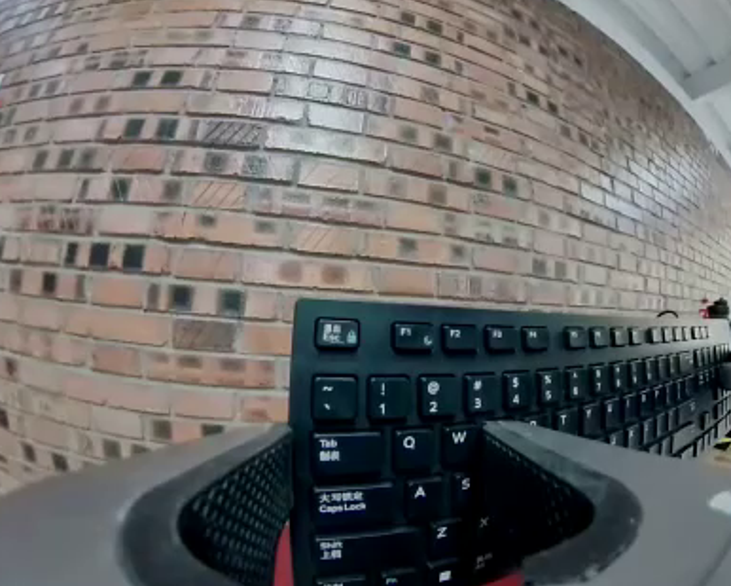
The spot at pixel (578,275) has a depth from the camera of 24.8 inches.
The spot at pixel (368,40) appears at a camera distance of 20.6 inches.
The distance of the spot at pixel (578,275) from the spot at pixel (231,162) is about 32.7 inches.
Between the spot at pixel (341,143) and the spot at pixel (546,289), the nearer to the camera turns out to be the spot at pixel (341,143).
